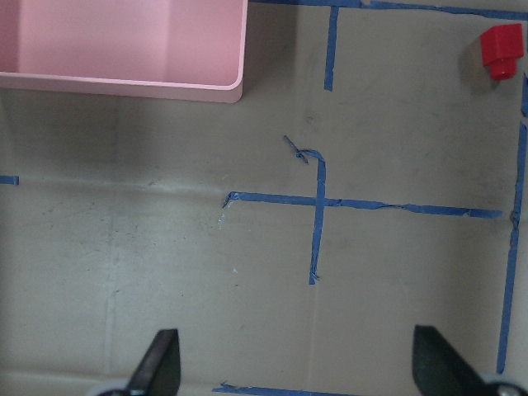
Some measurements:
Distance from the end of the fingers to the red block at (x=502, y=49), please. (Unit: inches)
~17.0in
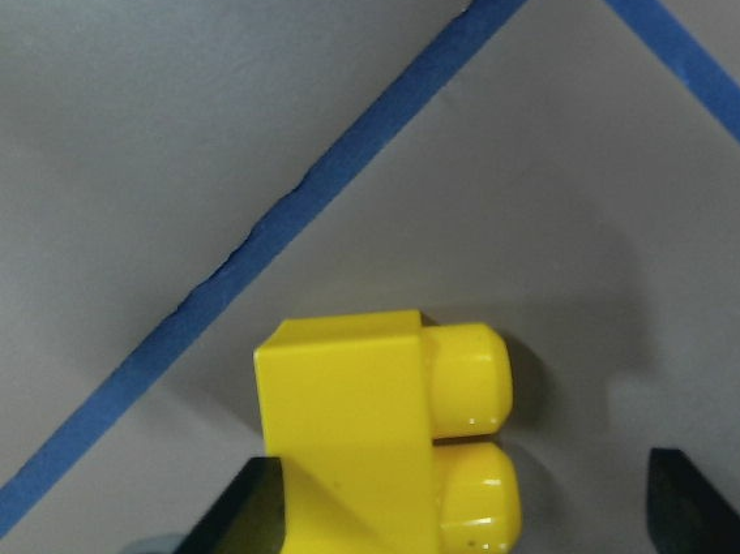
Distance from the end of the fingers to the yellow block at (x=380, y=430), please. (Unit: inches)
~1.4in
